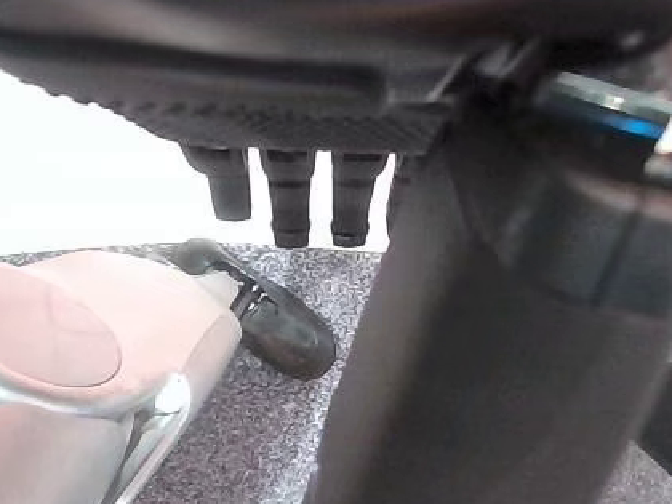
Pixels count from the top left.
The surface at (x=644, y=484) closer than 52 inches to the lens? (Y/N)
Y

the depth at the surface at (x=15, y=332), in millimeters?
133 millimeters

